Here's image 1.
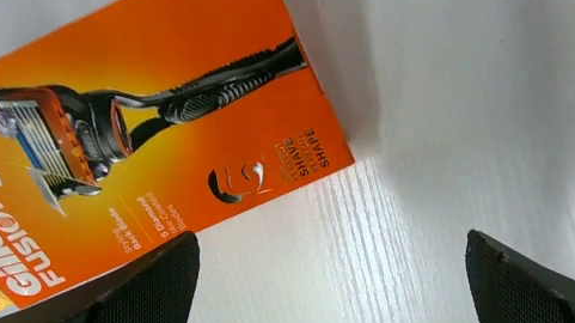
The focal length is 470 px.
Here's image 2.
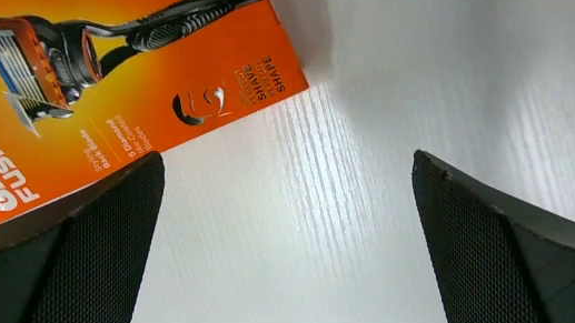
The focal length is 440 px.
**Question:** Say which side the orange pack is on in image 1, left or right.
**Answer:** left

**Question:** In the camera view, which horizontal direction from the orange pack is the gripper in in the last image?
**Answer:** right

